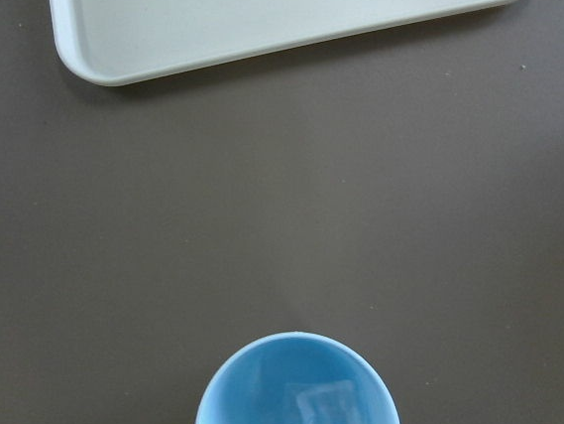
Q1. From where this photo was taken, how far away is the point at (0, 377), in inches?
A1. Estimated at 10.1 in.

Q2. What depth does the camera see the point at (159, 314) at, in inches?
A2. It's about 10.2 in away.

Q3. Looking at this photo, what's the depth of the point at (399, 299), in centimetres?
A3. Its depth is about 25.8 cm.

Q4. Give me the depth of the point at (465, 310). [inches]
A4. 10.1 in.

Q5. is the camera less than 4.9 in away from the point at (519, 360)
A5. No.

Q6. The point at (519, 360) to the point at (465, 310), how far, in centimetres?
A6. Around 3.9 cm.

